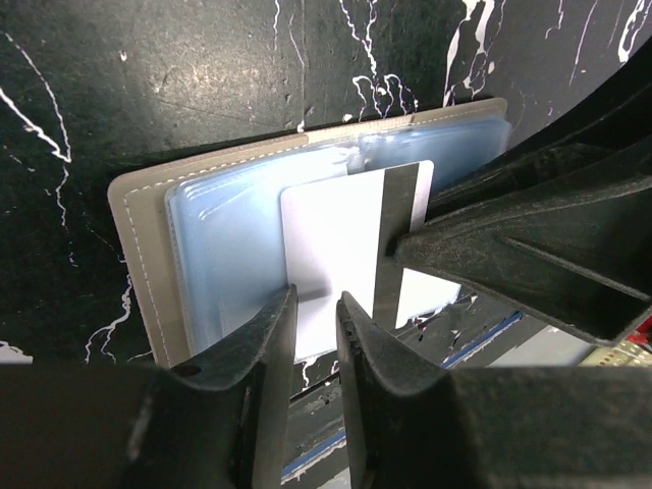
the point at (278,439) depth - 100 millimetres
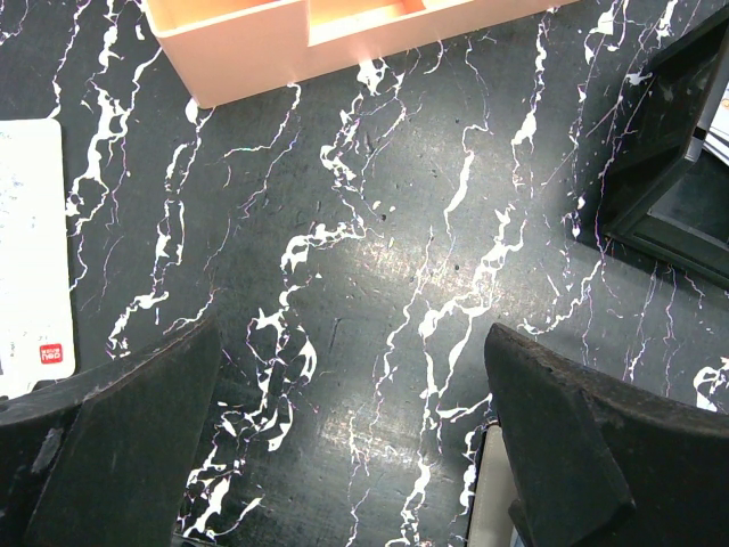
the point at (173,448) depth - 112 millimetres
